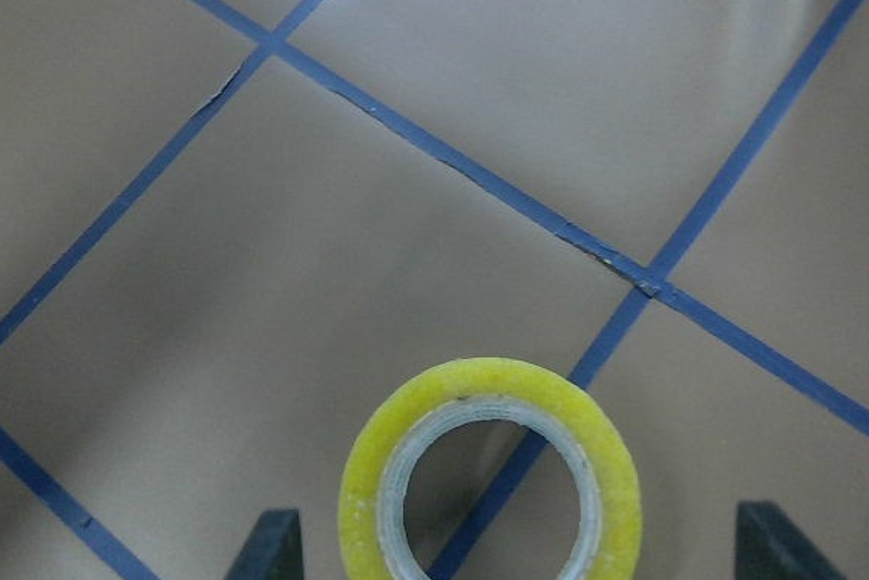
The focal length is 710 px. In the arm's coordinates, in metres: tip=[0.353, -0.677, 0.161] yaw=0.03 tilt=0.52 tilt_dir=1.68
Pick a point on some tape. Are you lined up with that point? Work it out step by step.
Tape: at (469, 390)
Where the gripper would land: (513, 550)
Error right in the image ≈ -0.014 m
Error up in the image ≈ 0.055 m
Image right, in the arm's axes = (cos(yaw), sin(yaw)) = (cos(0.03), sin(0.03)) = (1.000, 0.030)
Image up, in the arm's axes = (-sin(yaw), cos(yaw)) = (-0.030, 1.000)
Move = error right × image right + error up × image up = -0.014 × (1.000, 0.030) + 0.055 × (-0.030, 1.000) = (-0.016, 0.055) m
Goal = tip + move = (0.353, -0.677) + (-0.016, 0.055) = (0.337, -0.622) m
Length of the move = √((-0.016)² + 0.055²) = 0.057 m
Lined up (within 0.02 m)? 0.057 ≥ 0.02, so no
